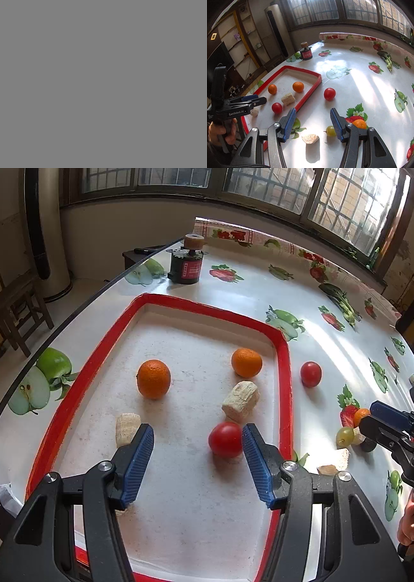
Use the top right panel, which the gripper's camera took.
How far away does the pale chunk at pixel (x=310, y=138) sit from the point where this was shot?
5 in.
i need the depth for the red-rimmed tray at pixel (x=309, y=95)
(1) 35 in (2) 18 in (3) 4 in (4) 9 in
(4) 9 in
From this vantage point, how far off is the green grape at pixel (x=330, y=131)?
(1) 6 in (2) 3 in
(1) 6 in
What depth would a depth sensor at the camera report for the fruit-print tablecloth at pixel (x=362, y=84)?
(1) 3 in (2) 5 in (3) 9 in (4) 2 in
(3) 9 in
